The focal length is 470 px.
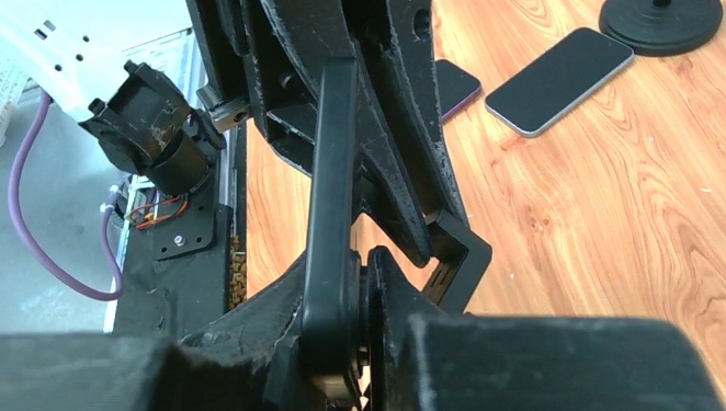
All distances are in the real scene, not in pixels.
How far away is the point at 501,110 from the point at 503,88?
3.0cm

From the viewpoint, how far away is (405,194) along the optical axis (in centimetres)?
15.4

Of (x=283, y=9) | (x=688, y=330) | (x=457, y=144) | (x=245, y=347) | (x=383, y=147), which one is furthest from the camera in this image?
(x=457, y=144)

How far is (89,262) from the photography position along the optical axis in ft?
1.706

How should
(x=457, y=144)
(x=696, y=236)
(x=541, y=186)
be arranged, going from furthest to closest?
1. (x=457, y=144)
2. (x=541, y=186)
3. (x=696, y=236)

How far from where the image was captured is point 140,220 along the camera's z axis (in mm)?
526

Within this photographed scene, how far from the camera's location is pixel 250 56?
14.4 centimetres

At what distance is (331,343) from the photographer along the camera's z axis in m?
0.077

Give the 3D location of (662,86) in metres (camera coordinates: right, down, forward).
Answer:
(0.290, -0.115, 0.444)

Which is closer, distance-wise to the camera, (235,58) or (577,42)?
(235,58)

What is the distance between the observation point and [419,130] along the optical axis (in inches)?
6.01

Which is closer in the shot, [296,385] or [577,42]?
[296,385]

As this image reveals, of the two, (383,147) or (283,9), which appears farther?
(383,147)

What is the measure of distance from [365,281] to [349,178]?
0.031m

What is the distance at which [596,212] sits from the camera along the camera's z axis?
1.301 feet

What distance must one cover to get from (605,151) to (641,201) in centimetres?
5.7

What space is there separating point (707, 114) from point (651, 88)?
0.054 metres

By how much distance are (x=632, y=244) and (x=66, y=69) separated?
1.577ft

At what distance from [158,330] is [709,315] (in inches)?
17.98

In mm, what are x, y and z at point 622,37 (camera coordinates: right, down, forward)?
(269, -174, 476)

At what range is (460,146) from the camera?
1.542ft

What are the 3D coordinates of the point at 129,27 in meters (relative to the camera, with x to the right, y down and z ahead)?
(-0.357, -0.272, 0.714)

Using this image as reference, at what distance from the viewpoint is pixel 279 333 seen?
0.256 ft
